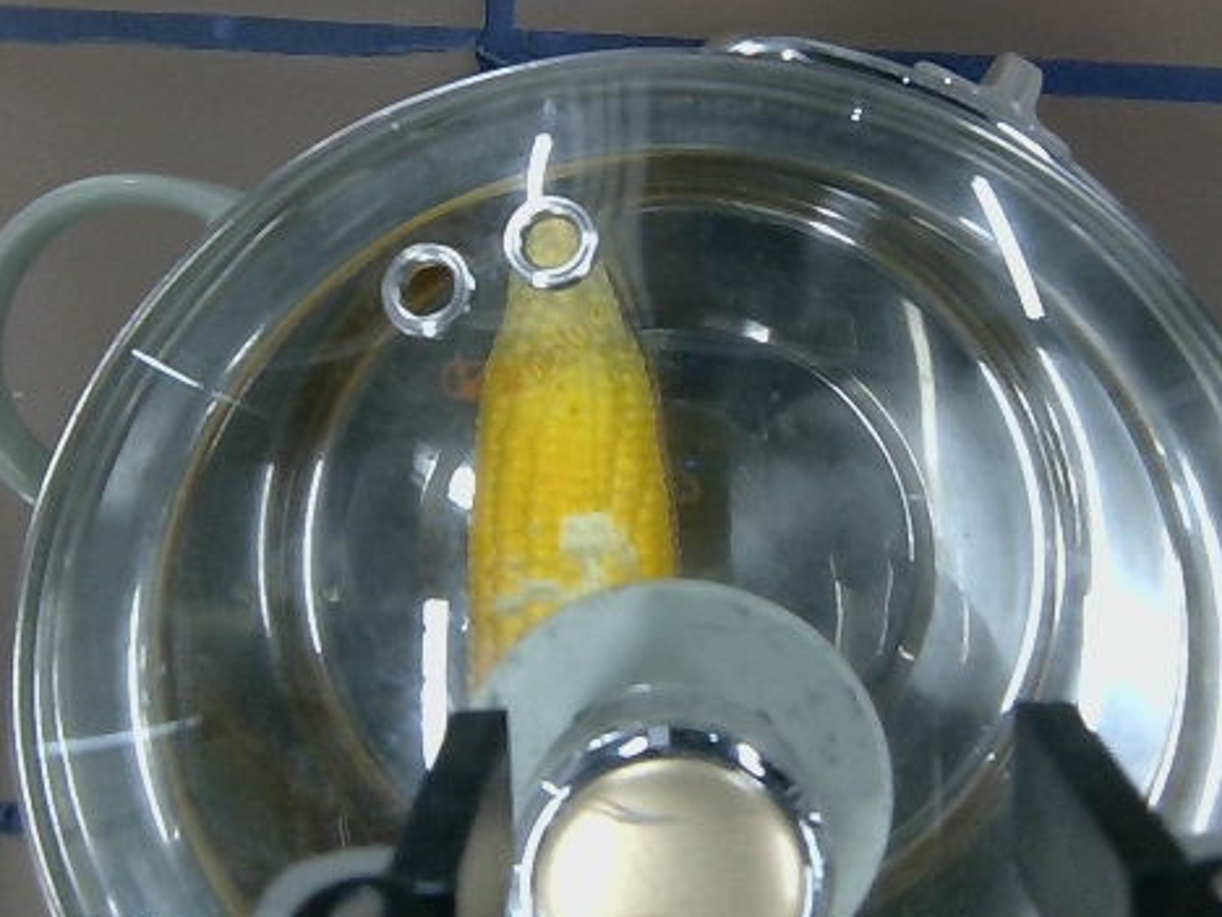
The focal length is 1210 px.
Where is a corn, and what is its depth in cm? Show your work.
Pixel: (573, 518)
Opposite edges: (476, 475), (664, 475)
Apparent size = 664 - 476 = 188 px
Real size ≈ 4.2 cm
Depth = focal length * real size / apparent size = 1210 * 4.2 / 188 = 27.0 cm
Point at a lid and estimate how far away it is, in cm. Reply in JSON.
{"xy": [578, 244], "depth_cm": 24.7}
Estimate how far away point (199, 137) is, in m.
0.351
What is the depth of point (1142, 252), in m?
0.222
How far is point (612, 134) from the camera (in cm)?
22.2
